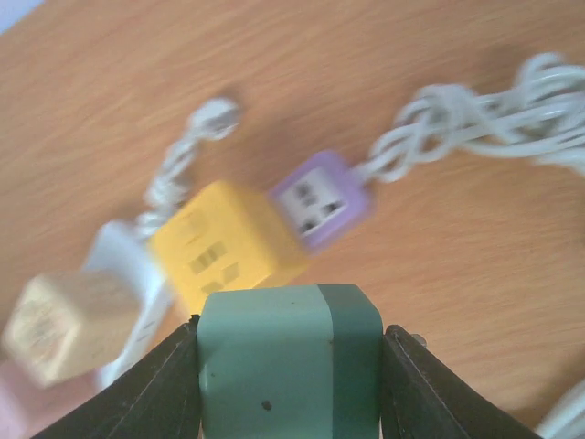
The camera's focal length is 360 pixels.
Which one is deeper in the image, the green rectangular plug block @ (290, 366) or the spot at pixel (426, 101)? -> spot at pixel (426, 101)
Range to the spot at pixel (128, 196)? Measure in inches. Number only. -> 13.0
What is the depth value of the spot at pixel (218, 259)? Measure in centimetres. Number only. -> 18.4
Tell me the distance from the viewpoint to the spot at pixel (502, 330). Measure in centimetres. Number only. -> 21.3
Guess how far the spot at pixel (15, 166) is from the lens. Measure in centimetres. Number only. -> 39.6
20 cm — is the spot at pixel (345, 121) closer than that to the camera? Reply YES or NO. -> NO
